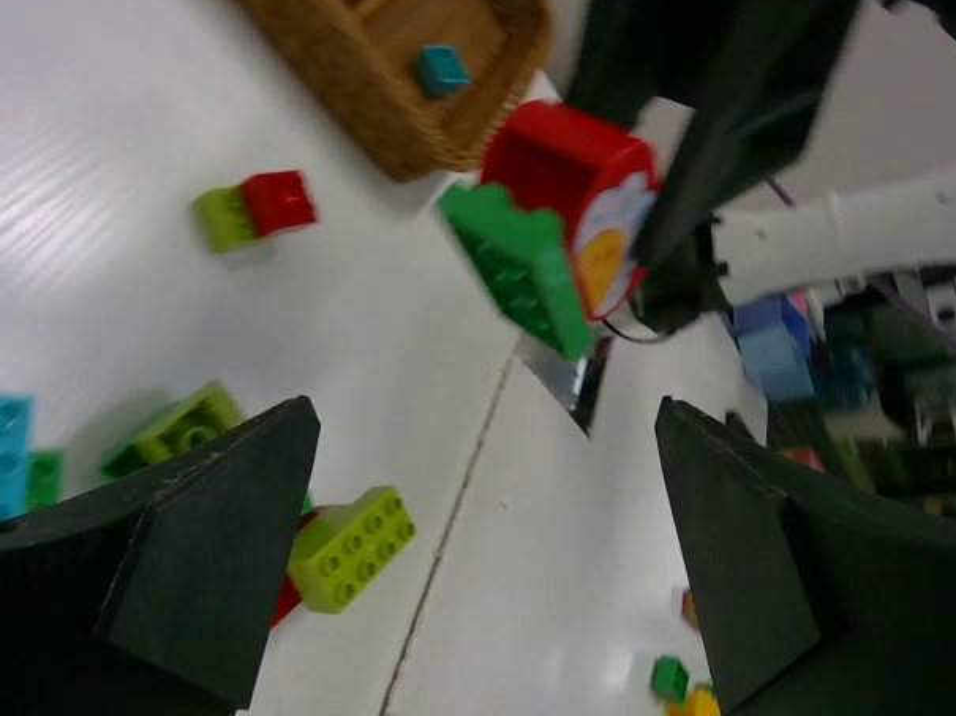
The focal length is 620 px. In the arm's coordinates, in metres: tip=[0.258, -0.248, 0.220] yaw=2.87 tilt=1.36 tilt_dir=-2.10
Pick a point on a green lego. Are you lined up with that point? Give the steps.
Green lego: pixel (514, 248)
Going straight down, the gripper lands at: (129, 493)
Offset right in the picture ≈ -0.014 m (measured in the arm's xy plane; from this camera angle, the point appears right of the landing spot)
Offset up in the picture ≈ 0.031 m
Picture right, in the arm's axes = (cos(yaw), sin(yaw)) = (cos(2.87), sin(2.87)) = (-0.963, 0.268)
Picture up, in the arm's axes = (-sin(yaw), cos(yaw)) = (-0.268, -0.963)
Move = offset right · picture right + offset up · picture up = -0.014 · (-0.963, 0.268) + 0.031 · (-0.268, -0.963) = (0.005, -0.034) m
Goal = tip + move = (0.258, -0.248) + (0.005, -0.034) = (0.263, -0.282) m
Length of the move = √(0.005² + (-0.034)²) = 0.034 m
Lined up (within 0.02 m)? 0.034 ≥ 0.02, so no
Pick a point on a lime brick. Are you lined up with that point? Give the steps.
Lime brick: pixel (223, 214)
Going straight down, the gripper lands at: (129, 493)
Offset right in the picture ≈ 0.010 m
Offset up in the picture ≈ 0.145 m
Picture right, in the arm's axes = (cos(yaw), sin(yaw)) = (cos(2.87), sin(2.87)) = (-0.963, 0.268)
Picture up, in the arm's axes = (-sin(yaw), cos(yaw)) = (-0.268, -0.963)
Move = offset right · picture right + offset up · picture up = 0.010 · (-0.963, 0.268) + 0.145 · (-0.268, -0.963) = (-0.048, -0.137) m
Goal = tip + move = (0.258, -0.248) + (-0.048, -0.137) = (0.210, -0.385) m
Length of the move = √((-0.048)² + (-0.137)²) = 0.145 m
Lined up (within 0.02 m)? 0.145 ≥ 0.02, so no
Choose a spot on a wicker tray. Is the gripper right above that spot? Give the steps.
Wicker tray: pixel (350, 21)
Going straight down, the gripper lands at: (129, 493)
Offset right in the picture ≈ 0.044 m
Offset up in the picture ≈ 0.276 m
Picture right, in the arm's axes = (cos(yaw), sin(yaw)) = (cos(2.87), sin(2.87)) = (-0.963, 0.268)
Picture up, in the arm's axes = (-sin(yaw), cos(yaw)) = (-0.268, -0.963)
Move = offset right · picture right + offset up · picture up = 0.044 · (-0.963, 0.268) + 0.276 · (-0.268, -0.963) = (-0.116, -0.254) m
Goal = tip + move = (0.258, -0.248) + (-0.116, -0.254) = (0.142, -0.502) m
Length of the move = √((-0.116)² + (-0.254)²) = 0.279 m
Lined up (within 0.02 m)? 0.279 ≥ 0.02, so no
